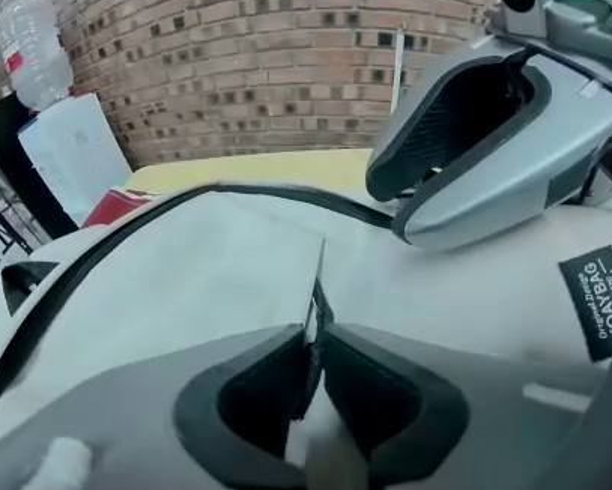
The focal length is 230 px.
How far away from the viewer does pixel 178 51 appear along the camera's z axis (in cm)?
56.5

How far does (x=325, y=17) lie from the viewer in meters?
0.473

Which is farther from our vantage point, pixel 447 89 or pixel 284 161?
pixel 284 161

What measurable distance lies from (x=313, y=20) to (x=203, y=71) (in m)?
0.421

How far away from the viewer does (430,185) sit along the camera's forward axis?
0.259ft

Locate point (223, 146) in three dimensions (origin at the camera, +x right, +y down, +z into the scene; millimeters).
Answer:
(-355, -413, 872)

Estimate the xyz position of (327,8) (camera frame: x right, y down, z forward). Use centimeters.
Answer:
(6.1, -68.7, 45.1)

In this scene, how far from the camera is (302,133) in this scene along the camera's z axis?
79.7 cm

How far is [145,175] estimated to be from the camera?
0.284m

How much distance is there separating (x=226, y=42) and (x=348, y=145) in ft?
1.894

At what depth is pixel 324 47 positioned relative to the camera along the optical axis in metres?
0.548

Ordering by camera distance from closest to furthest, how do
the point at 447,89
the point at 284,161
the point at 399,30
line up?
the point at 447,89
the point at 284,161
the point at 399,30

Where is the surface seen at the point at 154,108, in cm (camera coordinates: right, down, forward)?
(-64.6, -55.4, 74.3)

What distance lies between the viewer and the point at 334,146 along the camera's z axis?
0.833 meters

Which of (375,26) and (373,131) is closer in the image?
(375,26)

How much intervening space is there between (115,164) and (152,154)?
0.199 metres

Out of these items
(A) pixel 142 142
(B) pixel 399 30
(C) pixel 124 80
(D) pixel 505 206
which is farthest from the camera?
(A) pixel 142 142

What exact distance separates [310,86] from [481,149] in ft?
2.548

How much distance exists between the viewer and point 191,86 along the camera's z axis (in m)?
0.671

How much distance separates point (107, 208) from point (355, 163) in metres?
0.313

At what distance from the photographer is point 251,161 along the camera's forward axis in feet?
0.940

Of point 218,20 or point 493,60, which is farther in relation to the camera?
point 218,20

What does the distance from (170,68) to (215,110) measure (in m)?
0.241
